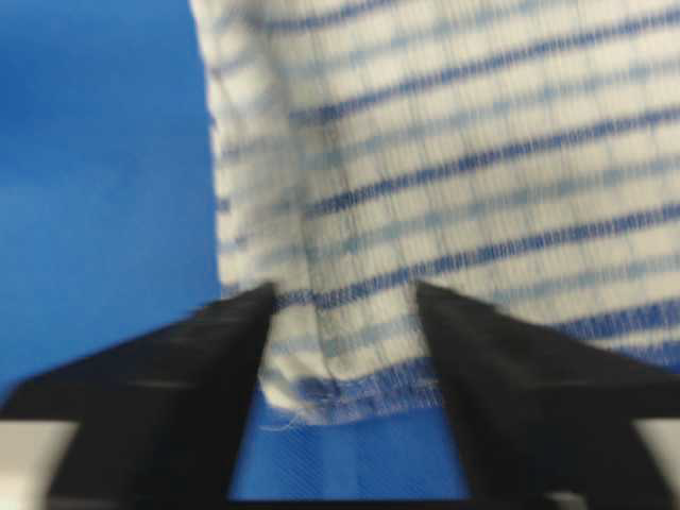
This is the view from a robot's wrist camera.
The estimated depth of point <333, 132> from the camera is 217 mm.
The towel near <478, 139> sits 209 mm from the camera.
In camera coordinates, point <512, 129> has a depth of 208 mm.
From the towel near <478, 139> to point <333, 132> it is 45 mm.
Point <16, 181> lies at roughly 239 mm from the camera.
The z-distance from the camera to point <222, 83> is 224 mm.
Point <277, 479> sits 214 mm from the camera.
